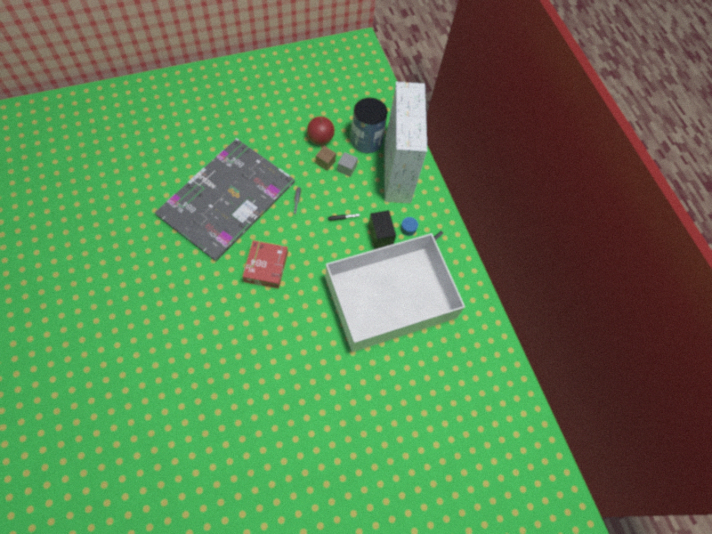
- What's the distance from my viewpoint to the box @ (405, 142)?
- 41.9 in
- What's the distance from my viewpoint to the book @ (225, 198)?
- 47.0 in
- What's the distance from my viewpoint to the block @ (382, 229)?
- 45.0 in
- What's the distance from my viewpoint to the cylinder @ (408, 226)?
- 46.6 in
- What's the distance from my viewpoint to the point at (358, 229)?
- 47.2 in
